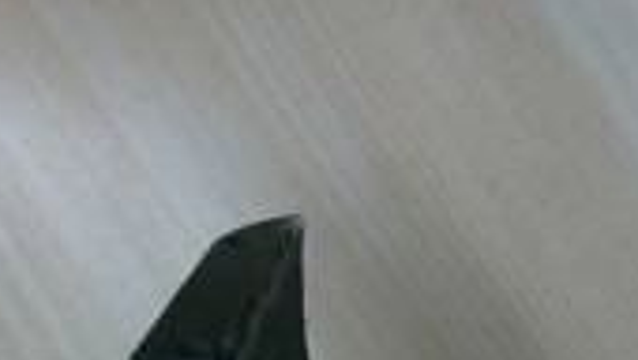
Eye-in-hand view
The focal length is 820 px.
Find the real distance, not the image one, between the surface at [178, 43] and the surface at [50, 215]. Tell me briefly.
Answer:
The surface at [178, 43] and the surface at [50, 215] are 0.041 m apart.
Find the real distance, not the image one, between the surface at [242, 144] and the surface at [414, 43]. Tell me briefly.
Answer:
The surface at [242, 144] and the surface at [414, 43] are 0.038 m apart.
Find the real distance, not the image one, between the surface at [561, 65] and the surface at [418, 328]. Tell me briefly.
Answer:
The surface at [561, 65] and the surface at [418, 328] are 0.058 m apart.
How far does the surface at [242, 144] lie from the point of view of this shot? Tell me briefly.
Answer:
From the lens, the surface at [242, 144] is about 0.161 m away.
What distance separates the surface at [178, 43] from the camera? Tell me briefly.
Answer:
The camera is separated from the surface at [178, 43] by 0.162 m.
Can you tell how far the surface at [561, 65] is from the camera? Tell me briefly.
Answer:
The depth of the surface at [561, 65] is 0.155 m.
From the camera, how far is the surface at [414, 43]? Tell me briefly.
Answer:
Seen from the camera, the surface at [414, 43] lies at a depth of 0.158 m.
